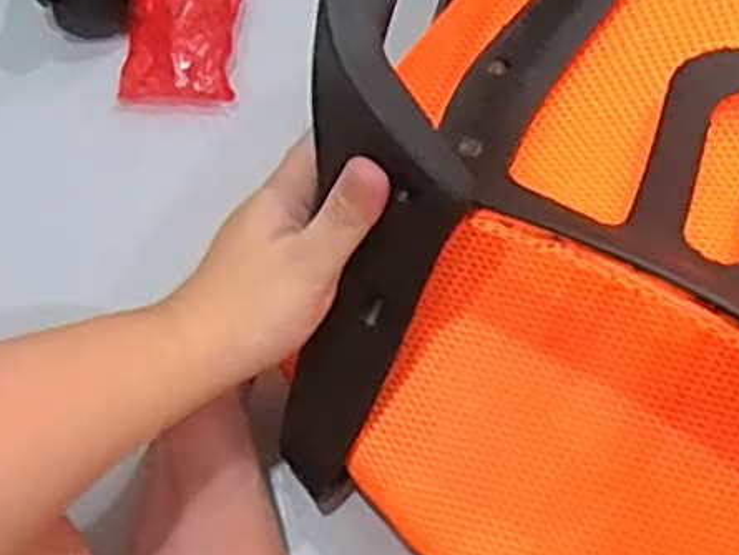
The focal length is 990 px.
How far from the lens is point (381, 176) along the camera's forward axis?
1.159 ft

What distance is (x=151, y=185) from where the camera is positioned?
0.689m

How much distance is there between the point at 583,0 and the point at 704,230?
0.151m

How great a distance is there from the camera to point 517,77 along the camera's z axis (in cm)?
44.6

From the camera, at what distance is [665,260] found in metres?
0.366

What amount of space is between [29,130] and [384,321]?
34.1 cm

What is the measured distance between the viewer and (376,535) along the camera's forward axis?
527 millimetres

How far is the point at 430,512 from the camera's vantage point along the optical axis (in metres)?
0.462

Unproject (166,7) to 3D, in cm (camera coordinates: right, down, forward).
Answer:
(-12.5, -16.4, 59.7)

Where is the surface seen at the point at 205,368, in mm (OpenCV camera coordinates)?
(-60, 33, 351)

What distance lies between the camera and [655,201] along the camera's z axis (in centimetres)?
38.9

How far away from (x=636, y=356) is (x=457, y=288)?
2.77 inches

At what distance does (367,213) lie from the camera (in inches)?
14.14

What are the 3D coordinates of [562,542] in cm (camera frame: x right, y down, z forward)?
(8.4, 11.8, 44.8)

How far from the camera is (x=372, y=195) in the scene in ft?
1.166

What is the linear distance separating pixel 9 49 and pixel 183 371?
1.175 ft

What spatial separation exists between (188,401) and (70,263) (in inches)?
14.31

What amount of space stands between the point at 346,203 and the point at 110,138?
1.168ft
